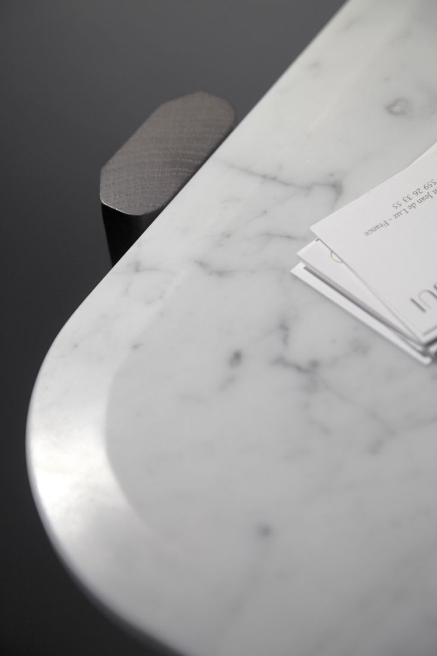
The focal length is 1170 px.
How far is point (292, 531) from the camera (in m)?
0.328
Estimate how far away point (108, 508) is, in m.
0.333
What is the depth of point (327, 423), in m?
0.347
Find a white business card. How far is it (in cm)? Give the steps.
Location: (360, 314)
Edges: (294, 267), (429, 363)
Size in the image = √((429 − 294)² + (363 − 267)²) = 166 px
Real size ≈ 5.2 cm
Distance = focal length × real size ÷ size in the image = 1170 × 5.2 ÷ 166 = 36.7 cm
